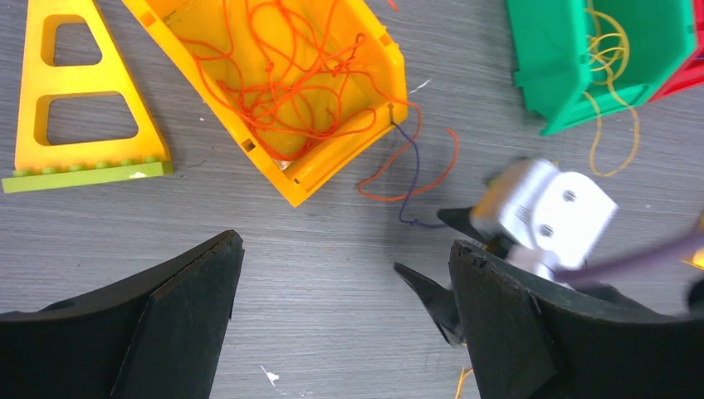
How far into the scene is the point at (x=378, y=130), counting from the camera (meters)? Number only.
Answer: 0.285
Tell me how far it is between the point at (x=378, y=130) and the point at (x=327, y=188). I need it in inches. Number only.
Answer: 2.7
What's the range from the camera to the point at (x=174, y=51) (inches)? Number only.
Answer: 8.1
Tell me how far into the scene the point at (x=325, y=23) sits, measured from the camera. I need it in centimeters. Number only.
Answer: 27.7
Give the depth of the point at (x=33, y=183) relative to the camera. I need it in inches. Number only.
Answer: 9.2
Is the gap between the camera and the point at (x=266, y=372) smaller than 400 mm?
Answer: yes
